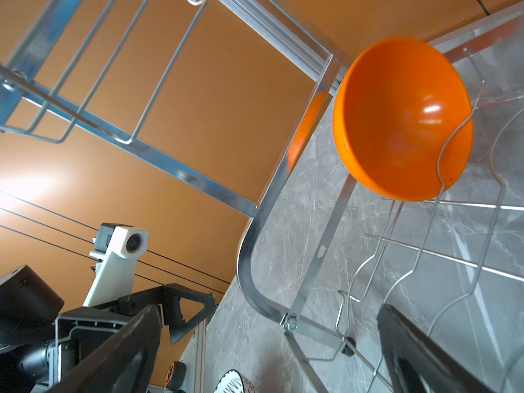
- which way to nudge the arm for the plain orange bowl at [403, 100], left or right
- Right
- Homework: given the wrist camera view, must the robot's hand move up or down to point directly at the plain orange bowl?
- Up
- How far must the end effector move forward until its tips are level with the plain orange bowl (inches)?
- ~5.0 inches
